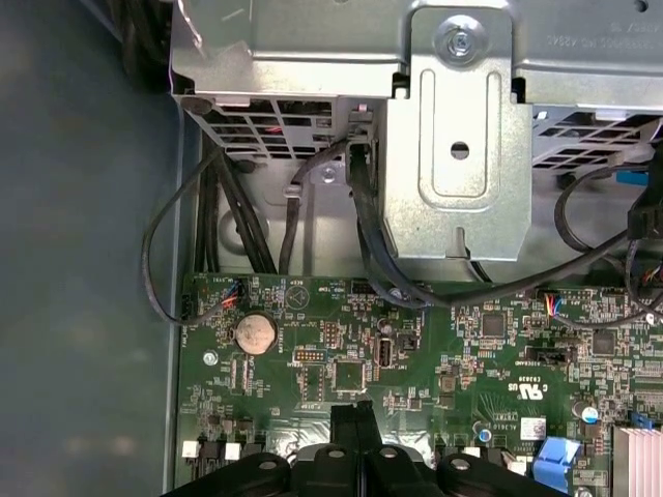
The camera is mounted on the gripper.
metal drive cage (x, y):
(456, 124)
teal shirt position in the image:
no teal shirt in this image
